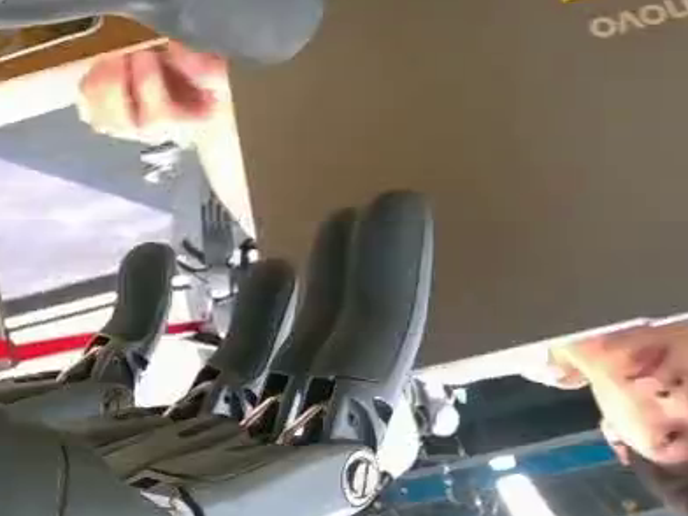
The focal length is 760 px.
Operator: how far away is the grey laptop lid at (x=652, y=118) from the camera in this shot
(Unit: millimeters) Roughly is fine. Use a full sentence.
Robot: Relative to the camera, the grey laptop lid at (x=652, y=118) sits at a depth of 296 millimetres.
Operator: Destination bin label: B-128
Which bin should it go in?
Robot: Bin B-128
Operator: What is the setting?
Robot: It looks like a brightly lit indoor space, such as a lab or workshop.
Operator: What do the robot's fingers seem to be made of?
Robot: They seem to be made of dark grey plastic or rubber with some metal parts.
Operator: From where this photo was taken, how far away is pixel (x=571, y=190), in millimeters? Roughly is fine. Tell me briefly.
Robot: Looking through the camera, pixel (x=571, y=190) is about 288 millimetres away.
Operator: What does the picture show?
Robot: A dark grey robotic hand reaches toward a large grey-brown Lenovo panel that looks like a laptop lid, with a person's hands holding its edges.
